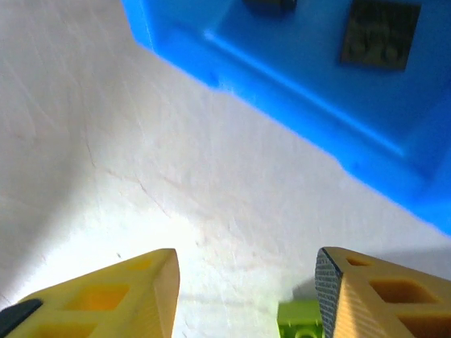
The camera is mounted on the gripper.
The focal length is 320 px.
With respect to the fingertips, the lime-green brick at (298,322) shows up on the right side of the frame.
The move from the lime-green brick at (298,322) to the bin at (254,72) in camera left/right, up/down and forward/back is 2.8 cm left, 13.6 cm up and 4.8 cm back.
